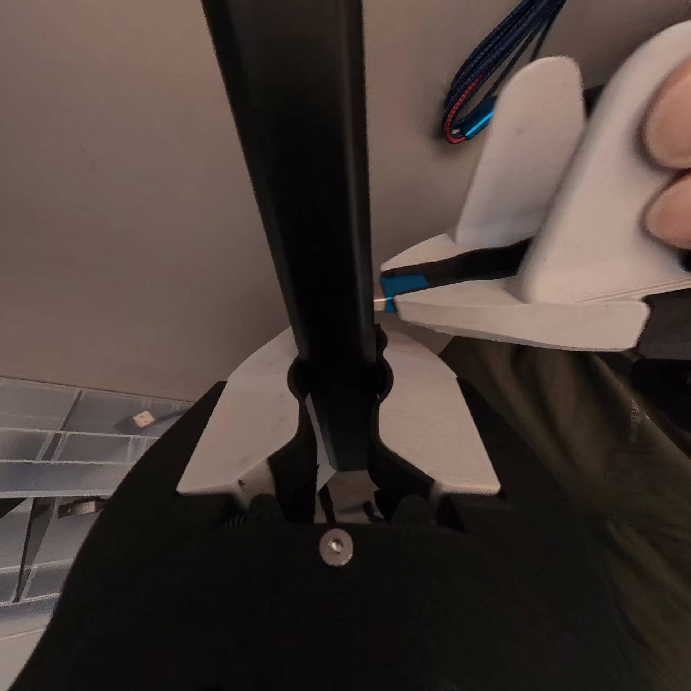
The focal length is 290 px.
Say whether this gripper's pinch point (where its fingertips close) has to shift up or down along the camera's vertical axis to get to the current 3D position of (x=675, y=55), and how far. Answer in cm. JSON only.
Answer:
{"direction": "up", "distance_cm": 3.7}

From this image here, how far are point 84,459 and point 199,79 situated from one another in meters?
0.244

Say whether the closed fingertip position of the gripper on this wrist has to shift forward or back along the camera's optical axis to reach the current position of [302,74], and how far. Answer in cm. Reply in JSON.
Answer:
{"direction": "back", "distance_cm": 9.8}

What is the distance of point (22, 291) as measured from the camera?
7.51 inches

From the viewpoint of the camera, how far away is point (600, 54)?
22.4cm

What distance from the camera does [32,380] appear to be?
0.742 ft

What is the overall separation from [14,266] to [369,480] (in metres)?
2.252

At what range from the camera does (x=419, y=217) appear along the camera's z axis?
25.5 centimetres

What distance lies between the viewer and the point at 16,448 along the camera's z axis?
0.180 meters

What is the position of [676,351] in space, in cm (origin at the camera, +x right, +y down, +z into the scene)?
(7.5, 0.1, 6.6)

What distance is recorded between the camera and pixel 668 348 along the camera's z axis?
0.066 m

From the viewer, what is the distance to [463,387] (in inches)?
3.53

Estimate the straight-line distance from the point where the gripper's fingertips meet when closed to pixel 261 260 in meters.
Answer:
0.124

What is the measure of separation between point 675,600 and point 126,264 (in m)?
0.494

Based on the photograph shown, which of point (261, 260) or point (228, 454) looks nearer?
point (228, 454)

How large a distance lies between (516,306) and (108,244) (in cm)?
23.9

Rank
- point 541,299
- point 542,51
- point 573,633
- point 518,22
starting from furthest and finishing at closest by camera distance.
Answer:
point 542,51, point 518,22, point 541,299, point 573,633

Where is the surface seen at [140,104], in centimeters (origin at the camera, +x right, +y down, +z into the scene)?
(-11.2, -13.2, 15.9)

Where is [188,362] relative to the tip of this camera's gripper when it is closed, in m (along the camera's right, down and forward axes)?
(-0.141, 0.025, 0.118)

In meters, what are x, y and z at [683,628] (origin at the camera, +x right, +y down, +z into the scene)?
(0.262, 0.220, 0.225)

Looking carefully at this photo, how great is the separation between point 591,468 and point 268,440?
378mm

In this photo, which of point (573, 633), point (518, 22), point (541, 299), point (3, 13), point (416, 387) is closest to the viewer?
point (573, 633)

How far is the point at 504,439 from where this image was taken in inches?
2.88

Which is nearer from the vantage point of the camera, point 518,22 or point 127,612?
point 127,612

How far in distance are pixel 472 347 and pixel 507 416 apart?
107mm

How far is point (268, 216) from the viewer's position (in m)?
0.060
